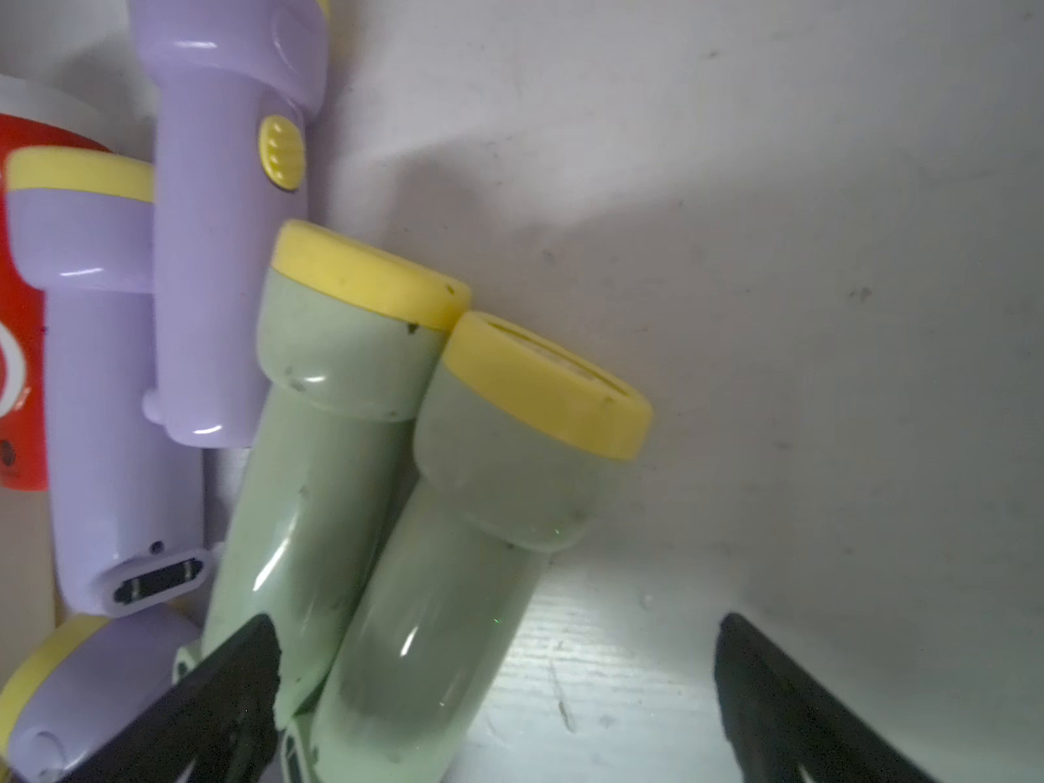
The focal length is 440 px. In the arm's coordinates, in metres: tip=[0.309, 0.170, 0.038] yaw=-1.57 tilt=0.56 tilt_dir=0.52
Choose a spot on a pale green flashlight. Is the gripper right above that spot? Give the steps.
Pale green flashlight: at (506, 462)
Where the gripper would land: (500, 637)
Gap right in the image ≈ 0.006 m
Gap up in the image ≈ 0.038 m
Image right, in the arm's axes = (cos(yaw), sin(yaw)) = (cos(-1.57), sin(-1.57)) = (0.001, -1.000)
Image up, in the arm's axes = (-sin(yaw), cos(yaw)) = (1.000, 0.001)
Move = gap right × image right + gap up × image up = 0.006 × (0.001, -1.000) + 0.038 × (1.000, 0.001) = (0.038, -0.006) m
Goal = tip + move = (0.309, 0.170) + (0.038, -0.006) = (0.347, 0.164) m
Length of the move = √(0.038² + (-0.006)²) = 0.038 m
Lined up (within 0.02 m)? 0.038 ≥ 0.02, so no
